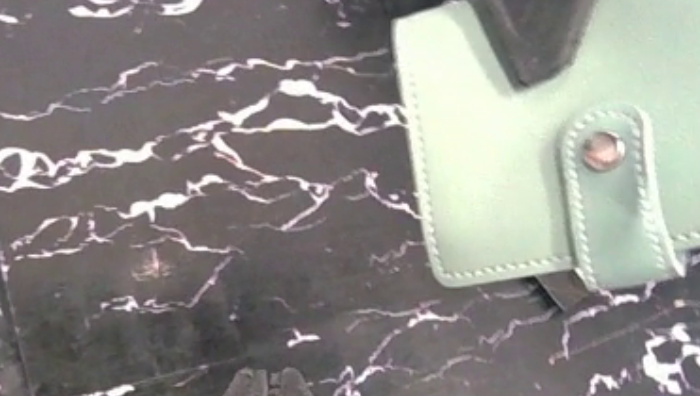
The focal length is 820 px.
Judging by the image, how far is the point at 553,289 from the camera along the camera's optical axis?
0.453 m

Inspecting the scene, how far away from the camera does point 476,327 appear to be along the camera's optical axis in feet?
1.427

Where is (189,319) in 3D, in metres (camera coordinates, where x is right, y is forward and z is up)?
(-0.079, 0.395, -0.060)

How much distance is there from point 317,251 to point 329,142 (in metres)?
0.073

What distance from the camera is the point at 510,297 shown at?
45.1cm

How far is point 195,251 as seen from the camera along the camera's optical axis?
16.38 inches

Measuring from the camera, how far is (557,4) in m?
0.213

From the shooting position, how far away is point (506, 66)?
0.722 feet

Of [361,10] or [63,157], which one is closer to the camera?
[63,157]

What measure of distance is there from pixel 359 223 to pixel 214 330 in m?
0.104

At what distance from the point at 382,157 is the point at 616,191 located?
28.1 centimetres

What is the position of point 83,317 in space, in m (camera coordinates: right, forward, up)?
(-0.128, 0.381, -0.058)

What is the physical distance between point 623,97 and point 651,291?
300 mm

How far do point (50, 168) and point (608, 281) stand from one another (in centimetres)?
31.0

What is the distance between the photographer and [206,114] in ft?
1.524

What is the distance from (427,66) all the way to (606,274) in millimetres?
72

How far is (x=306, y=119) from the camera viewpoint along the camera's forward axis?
0.481m

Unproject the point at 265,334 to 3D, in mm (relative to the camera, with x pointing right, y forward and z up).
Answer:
(-43, 401, -68)

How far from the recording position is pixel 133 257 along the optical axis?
15.96 inches
